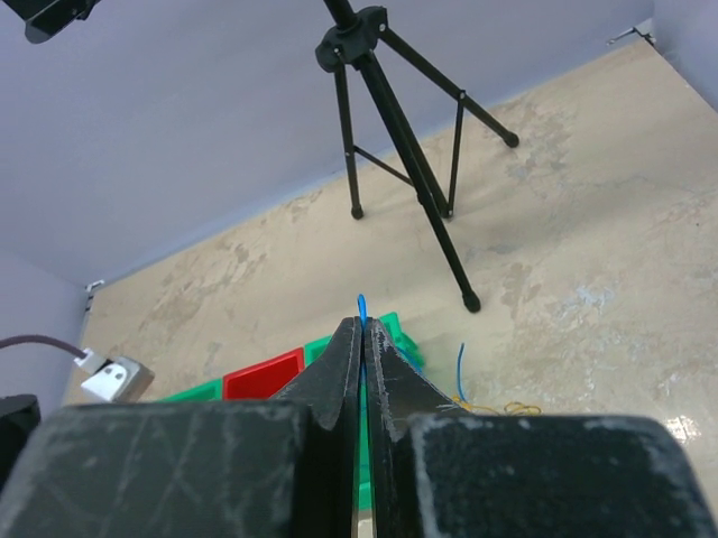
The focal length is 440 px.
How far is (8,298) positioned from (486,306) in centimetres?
88.9

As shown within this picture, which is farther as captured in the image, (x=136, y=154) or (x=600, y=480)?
(x=136, y=154)

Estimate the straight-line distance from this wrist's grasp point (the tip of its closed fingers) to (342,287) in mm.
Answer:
495

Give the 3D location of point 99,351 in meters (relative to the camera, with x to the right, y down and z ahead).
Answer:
(-0.511, 0.144, 0.832)

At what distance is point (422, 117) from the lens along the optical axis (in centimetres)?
72.5

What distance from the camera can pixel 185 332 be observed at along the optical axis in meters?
0.75

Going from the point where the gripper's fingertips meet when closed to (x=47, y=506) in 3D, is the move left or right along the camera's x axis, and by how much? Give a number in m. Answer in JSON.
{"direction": "left", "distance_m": 0.020}

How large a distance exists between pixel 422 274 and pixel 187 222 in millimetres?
513

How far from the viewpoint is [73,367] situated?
2.812 ft

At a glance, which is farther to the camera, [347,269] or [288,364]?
[347,269]

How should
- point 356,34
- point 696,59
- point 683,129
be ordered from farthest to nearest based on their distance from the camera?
point 696,59
point 683,129
point 356,34

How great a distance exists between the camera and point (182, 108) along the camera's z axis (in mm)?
676

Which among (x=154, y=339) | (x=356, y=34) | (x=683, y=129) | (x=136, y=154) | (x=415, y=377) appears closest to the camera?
(x=415, y=377)

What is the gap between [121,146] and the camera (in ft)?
2.35

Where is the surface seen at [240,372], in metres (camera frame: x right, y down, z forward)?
(-0.157, 0.119, 0.543)

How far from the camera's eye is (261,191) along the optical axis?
2.687ft

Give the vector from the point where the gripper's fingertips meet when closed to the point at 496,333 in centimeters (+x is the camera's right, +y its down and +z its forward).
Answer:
(15.0, 4.9, 35.9)

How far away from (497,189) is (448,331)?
21.3cm

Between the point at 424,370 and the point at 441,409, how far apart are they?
1.664 ft

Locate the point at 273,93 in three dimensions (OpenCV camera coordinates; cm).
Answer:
(-14.6, -28.0, 67.5)

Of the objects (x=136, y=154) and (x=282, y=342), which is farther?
(x=136, y=154)

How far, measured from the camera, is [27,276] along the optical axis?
2.904 feet

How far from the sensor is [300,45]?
0.62 meters

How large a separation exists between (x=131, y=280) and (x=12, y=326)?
0.22 meters

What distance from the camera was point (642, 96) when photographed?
0.57m

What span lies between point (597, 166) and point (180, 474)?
0.62 m

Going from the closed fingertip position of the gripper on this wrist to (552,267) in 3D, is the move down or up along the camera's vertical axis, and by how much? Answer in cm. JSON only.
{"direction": "up", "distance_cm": 2.8}
